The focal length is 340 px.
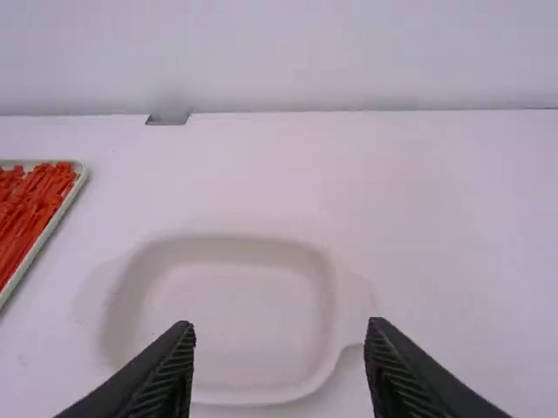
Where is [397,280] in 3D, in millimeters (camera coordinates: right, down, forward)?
(107, 62, 313)

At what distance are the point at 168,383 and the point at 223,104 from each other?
1.651 feet

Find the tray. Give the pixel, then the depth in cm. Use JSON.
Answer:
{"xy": [64, 206], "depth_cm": 39.2}

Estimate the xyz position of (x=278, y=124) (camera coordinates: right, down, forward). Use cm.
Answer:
(-0.2, -12.9, 49.5)

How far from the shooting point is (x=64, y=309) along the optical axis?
0.316 m

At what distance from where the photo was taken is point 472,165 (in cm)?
41.0

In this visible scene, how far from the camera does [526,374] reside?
25.3 centimetres

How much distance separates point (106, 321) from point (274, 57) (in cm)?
39.0

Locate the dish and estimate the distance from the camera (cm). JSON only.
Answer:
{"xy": [227, 297], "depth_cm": 31.0}

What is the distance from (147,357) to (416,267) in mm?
292

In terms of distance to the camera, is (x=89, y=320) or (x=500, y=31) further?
(x=500, y=31)

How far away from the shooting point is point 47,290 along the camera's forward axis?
13.00 inches

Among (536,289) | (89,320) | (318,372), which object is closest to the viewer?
(318,372)

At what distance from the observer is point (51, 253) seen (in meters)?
0.361

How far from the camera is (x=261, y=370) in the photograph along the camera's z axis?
0.265 m

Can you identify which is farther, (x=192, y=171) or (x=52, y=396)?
(x=192, y=171)

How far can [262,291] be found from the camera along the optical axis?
1.022 ft

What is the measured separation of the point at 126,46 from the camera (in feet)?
1.585

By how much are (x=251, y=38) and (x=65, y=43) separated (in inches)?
10.66
